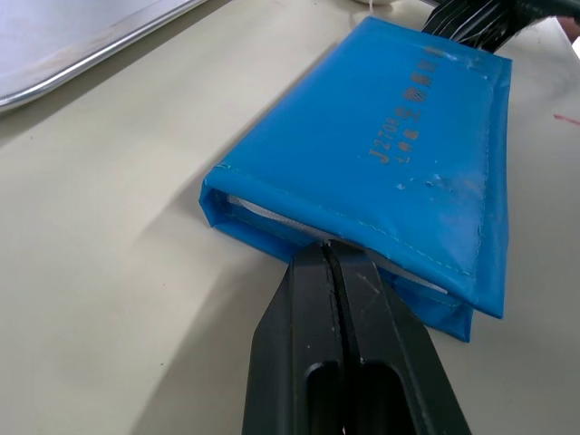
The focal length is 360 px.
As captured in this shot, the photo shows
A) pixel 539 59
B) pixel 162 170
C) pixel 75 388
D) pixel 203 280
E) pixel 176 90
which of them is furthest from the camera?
pixel 539 59

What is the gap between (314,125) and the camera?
0.396ft

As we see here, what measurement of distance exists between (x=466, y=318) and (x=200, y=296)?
3.01 inches

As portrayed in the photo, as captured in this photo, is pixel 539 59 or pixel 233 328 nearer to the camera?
pixel 233 328

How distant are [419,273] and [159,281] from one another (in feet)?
0.229

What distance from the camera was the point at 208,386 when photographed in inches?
3.31

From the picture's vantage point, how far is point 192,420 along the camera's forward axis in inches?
3.11

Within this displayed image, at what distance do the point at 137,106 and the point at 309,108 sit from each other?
75 mm

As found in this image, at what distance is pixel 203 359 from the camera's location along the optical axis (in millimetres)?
88

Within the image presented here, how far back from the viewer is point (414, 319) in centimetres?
6.6

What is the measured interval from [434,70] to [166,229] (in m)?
0.139

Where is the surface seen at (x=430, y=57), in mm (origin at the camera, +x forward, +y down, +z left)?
(172, -79, -68)

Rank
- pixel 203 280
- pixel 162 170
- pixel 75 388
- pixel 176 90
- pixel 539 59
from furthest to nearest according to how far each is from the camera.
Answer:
pixel 539 59
pixel 176 90
pixel 162 170
pixel 203 280
pixel 75 388

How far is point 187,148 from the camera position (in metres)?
0.136

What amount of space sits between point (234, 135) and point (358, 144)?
55mm

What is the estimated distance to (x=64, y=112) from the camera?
0.444 feet

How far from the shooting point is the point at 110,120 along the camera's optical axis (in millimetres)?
139

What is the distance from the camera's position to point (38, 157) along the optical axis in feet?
0.393

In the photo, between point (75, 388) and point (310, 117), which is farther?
point (310, 117)

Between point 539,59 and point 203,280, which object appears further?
point 539,59

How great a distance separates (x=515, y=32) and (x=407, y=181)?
0.624 feet

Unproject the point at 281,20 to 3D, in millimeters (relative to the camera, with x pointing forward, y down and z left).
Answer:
(239, -135, 6)

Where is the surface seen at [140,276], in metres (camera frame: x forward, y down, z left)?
(0.100, 0.016, 0.042)
